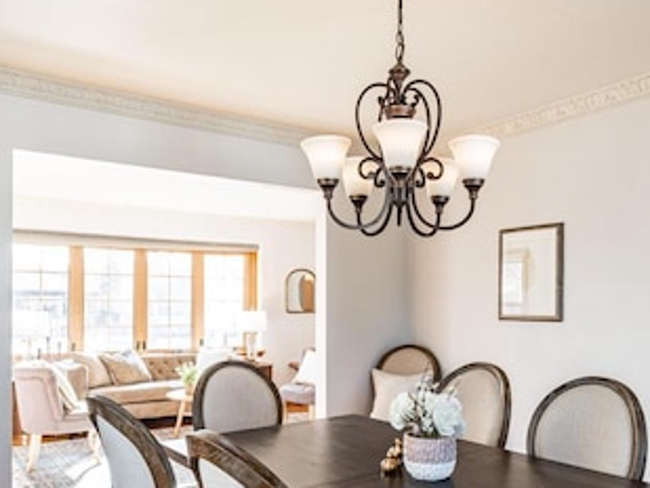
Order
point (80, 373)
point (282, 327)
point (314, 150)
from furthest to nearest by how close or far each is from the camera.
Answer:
point (282, 327), point (80, 373), point (314, 150)

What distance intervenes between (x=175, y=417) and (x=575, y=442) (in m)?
5.50

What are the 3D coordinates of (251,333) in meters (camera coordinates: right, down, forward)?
(-0.89, 1.14, 8.12)

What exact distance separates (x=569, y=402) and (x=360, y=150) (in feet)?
8.65

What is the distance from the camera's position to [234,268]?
27.5ft

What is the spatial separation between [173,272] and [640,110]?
6.01m

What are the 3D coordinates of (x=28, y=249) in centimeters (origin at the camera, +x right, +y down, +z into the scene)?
(-312, 9, 725)

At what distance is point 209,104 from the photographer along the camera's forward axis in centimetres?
367

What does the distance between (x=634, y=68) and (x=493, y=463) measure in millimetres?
1985

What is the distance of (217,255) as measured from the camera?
822 cm

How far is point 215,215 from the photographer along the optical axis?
8153 mm

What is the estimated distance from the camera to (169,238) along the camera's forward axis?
784cm

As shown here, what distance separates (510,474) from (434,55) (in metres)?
1.83

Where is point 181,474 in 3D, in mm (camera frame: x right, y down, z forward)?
(-1022, 1677, 4660)

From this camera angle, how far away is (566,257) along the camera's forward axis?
11.3ft

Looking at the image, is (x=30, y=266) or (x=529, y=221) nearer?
(x=529, y=221)

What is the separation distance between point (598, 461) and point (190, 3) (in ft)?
7.23

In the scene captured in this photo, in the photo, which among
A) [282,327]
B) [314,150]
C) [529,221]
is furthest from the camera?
[282,327]

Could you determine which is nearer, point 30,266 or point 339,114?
point 339,114

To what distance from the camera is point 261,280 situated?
8290mm

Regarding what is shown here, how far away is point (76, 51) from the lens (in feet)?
9.82

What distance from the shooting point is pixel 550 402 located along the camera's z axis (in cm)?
237

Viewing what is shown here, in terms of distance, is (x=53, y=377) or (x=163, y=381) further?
(x=163, y=381)
